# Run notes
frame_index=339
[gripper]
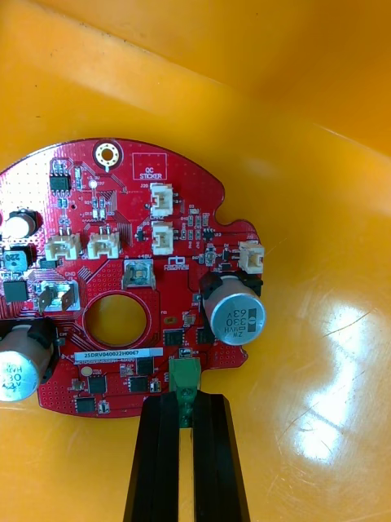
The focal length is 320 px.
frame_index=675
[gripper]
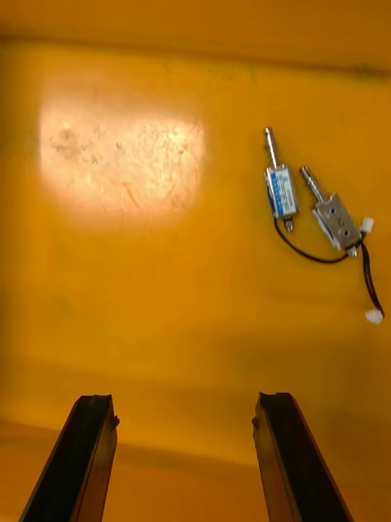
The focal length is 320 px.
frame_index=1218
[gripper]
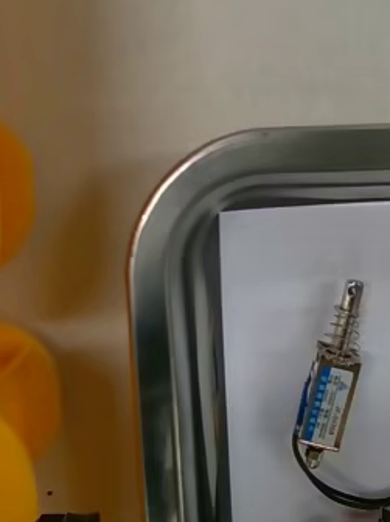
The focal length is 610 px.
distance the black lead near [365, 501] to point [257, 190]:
11.5cm
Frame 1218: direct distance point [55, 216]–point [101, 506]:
9.9cm
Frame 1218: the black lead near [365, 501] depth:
21.0cm
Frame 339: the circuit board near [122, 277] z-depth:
9.8cm
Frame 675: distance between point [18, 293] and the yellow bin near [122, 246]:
8.5cm
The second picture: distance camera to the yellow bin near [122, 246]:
21.4cm
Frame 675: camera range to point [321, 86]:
18.9cm
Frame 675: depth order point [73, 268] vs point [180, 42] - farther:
point [73, 268]
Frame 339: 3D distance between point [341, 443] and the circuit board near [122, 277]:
10.5cm
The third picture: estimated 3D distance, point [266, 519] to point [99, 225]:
11.4cm
